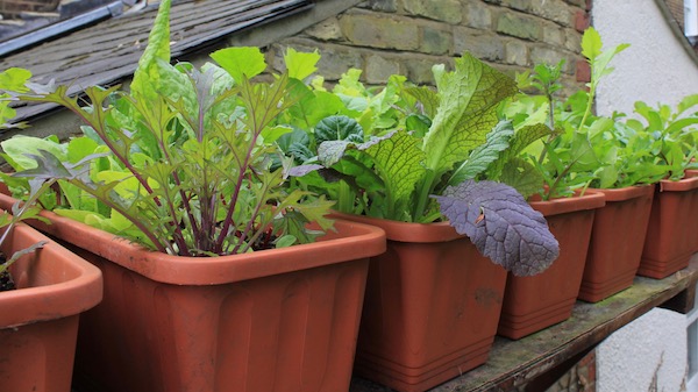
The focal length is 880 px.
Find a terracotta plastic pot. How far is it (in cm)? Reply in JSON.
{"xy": [556, 278], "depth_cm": 138.1}
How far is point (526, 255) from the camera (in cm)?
97.9
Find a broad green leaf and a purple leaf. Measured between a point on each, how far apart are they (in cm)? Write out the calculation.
Broad green leaf: pixel (463, 111), depth ≈ 106.8 cm
Purple leaf: pixel (500, 226), depth ≈ 99.1 cm
Gap across the image ≈ 14.0 cm
Depth gap = 106.8 - 99.1 = 7.7 cm
Straight-line distance = √(gap across the image² + depth gap²) = √(14.0² + 7.7²) = 16.0 cm
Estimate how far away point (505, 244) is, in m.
0.983
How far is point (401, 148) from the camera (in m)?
1.045
